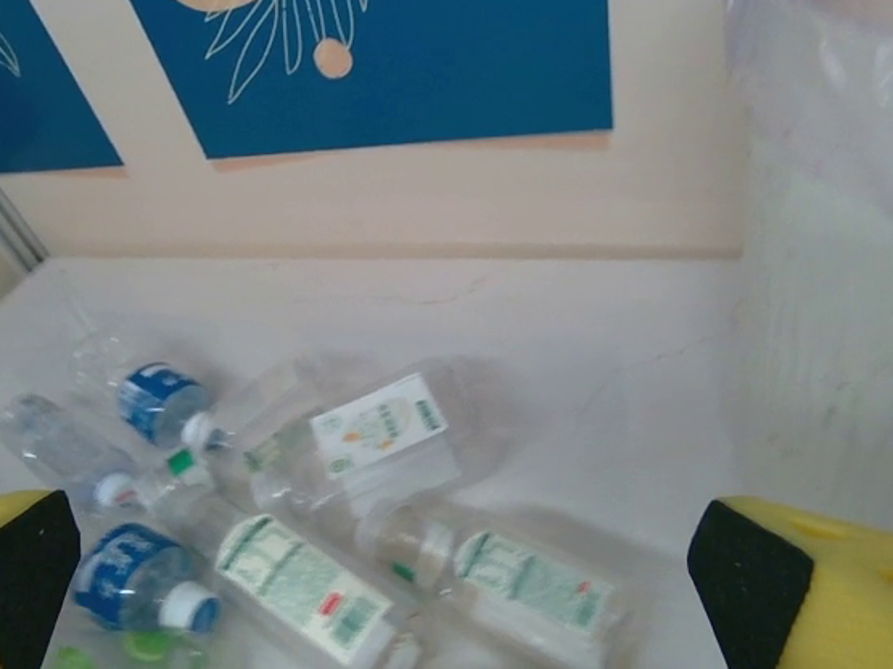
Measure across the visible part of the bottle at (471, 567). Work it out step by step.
True span ~ 15.6 cm
Opposite edges: (368, 514), (621, 644)
Apparent span = sqrt((621 - 368)**2 + (644 - 514)**2) = 284 px
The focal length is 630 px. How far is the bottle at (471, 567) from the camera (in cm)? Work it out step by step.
Depth = focal length * true span / apparent span = 630 * 15.6 / 284 = 34.6 cm
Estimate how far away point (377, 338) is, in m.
0.584
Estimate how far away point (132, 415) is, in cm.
52.8
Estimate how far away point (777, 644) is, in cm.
7.6
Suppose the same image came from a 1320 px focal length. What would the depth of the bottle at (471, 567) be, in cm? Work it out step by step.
Depth = focal length * true span / apparent span = 1320 * 15.6 / 284 = 72.5 cm
